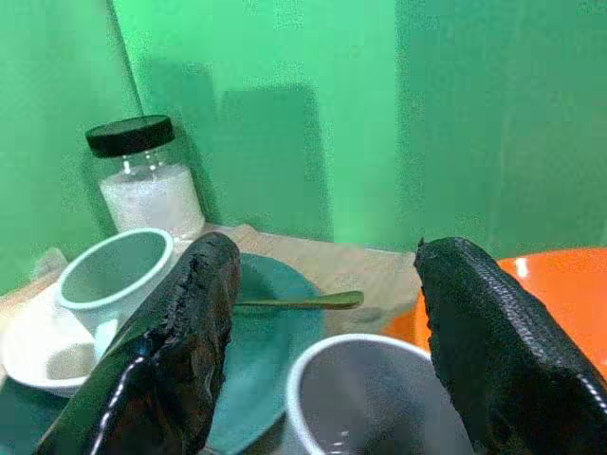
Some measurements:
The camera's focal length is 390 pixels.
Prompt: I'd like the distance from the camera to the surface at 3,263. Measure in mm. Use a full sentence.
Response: The surface at 3,263 lies at roughly 415 millimetres from the camera.

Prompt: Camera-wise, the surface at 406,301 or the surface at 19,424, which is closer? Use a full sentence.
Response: When the surface at 406,301 and the surface at 19,424 are compared by distance to the camera, the closer is the surface at 19,424.

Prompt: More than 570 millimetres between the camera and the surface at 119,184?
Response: no

